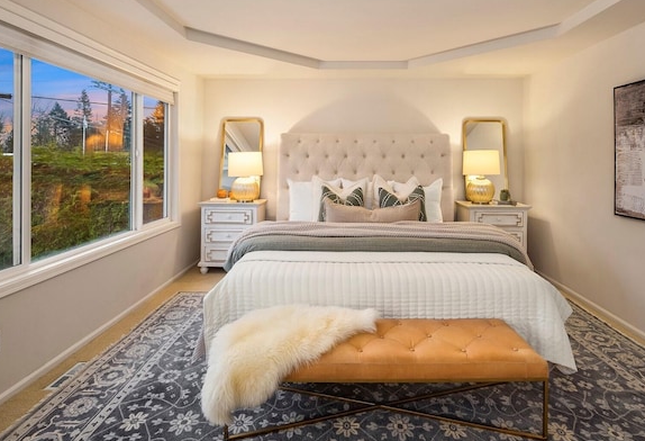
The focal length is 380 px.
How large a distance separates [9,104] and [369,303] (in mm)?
2241

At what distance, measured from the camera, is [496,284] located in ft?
6.74

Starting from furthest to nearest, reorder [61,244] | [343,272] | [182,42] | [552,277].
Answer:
[552,277] > [182,42] > [61,244] > [343,272]

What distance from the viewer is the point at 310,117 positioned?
463cm

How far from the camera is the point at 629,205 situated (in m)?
2.82

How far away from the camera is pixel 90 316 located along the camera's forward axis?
2.68m

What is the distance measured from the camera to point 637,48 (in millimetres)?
2769

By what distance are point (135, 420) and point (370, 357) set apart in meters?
1.16

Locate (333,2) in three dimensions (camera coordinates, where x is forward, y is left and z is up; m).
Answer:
(2.73, -0.08, 1.55)

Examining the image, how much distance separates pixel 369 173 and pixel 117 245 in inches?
103

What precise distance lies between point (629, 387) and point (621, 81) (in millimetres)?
2246

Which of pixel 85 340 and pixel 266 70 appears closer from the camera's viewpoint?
pixel 85 340

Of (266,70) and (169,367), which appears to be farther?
(266,70)

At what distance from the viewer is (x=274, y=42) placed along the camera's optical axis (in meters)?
3.55

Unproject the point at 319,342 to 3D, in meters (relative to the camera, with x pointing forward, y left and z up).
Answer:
(1.65, 0.01, -0.53)

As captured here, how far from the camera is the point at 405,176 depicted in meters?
4.33

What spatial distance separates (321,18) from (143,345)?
274cm

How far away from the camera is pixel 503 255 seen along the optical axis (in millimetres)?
2456

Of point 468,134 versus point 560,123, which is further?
point 468,134

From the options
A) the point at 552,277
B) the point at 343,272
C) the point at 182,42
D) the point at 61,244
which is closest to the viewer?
the point at 343,272

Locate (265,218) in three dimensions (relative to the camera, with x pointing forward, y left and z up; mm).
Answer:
(4736, 699, 20)

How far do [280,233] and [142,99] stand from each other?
2.01 m

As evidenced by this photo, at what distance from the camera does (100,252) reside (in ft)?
9.12
